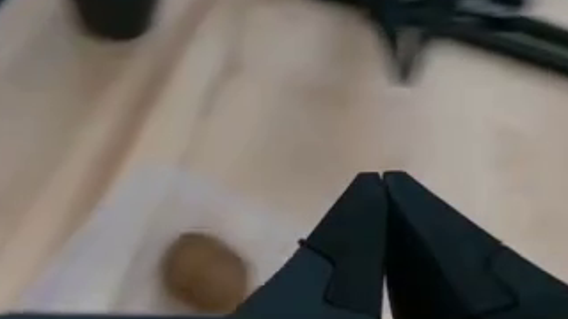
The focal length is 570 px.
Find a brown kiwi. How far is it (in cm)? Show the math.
Position in the image: (205, 272)
Edges: (185, 304), (224, 245)
Size in the image = √((224 - 185)² + (304 - 245)²) = 71 px
Physical size ≈ 4.7 cm
Depth = focal length × physical size / size in the image = 570 × 4.7 / 71 = 37.7 cm
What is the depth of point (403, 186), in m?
0.096
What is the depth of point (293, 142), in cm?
52.3
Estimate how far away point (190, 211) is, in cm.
45.5
